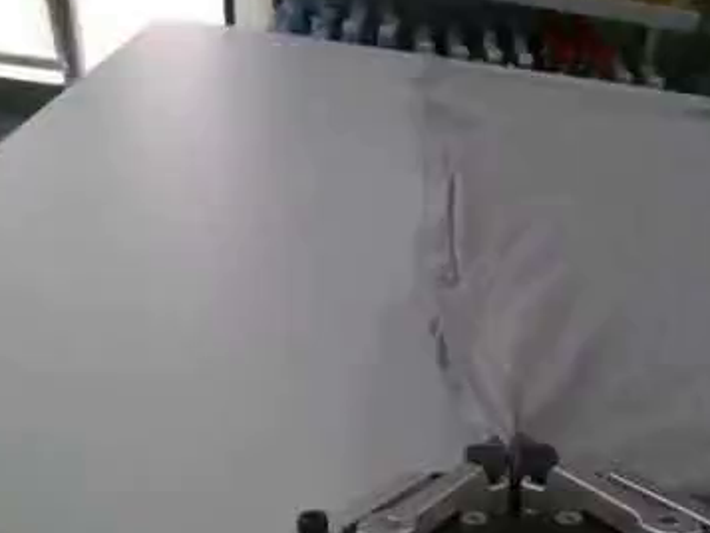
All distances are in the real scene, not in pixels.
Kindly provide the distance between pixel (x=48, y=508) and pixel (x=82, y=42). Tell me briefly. Just about 81.9in.
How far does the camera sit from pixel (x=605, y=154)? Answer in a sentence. The camera is 19.1in from pixel (x=605, y=154).
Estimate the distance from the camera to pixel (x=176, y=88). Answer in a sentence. Its depth is about 20.6in.
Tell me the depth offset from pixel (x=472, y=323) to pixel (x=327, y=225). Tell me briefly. About 2.9in.
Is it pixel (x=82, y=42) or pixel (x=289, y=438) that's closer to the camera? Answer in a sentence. Pixel (x=289, y=438) is nearer.
